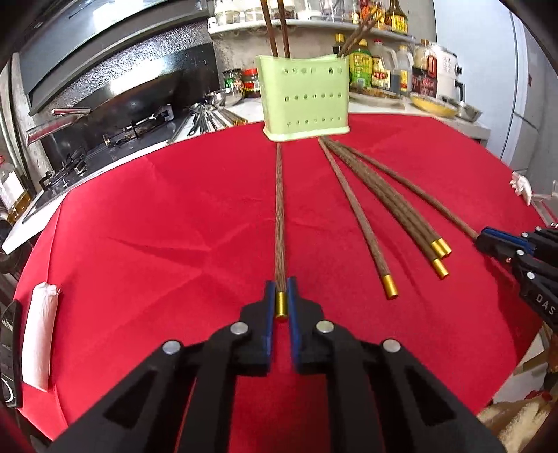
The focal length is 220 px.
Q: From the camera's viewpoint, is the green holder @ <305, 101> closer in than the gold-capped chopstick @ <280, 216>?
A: no
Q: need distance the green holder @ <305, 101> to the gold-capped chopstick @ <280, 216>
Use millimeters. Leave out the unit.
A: 207
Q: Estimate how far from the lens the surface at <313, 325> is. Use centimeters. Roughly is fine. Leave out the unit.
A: 8
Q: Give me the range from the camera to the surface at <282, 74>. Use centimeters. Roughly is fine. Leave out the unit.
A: 24
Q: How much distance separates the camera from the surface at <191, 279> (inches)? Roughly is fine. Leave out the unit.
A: 6
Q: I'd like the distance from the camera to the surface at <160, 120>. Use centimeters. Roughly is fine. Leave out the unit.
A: 52
